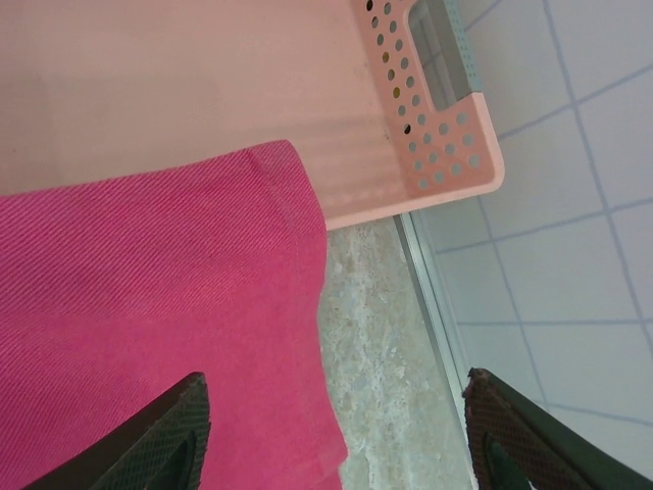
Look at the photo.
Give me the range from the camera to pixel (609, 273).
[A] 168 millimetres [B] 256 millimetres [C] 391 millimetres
B
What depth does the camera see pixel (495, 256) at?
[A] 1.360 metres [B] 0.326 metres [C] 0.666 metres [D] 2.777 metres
B
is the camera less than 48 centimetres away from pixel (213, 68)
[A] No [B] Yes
B
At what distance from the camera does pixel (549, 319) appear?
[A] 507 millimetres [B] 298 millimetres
B
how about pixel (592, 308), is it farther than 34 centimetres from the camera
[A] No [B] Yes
A
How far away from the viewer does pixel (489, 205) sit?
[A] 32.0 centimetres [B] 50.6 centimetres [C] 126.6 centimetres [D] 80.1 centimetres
A
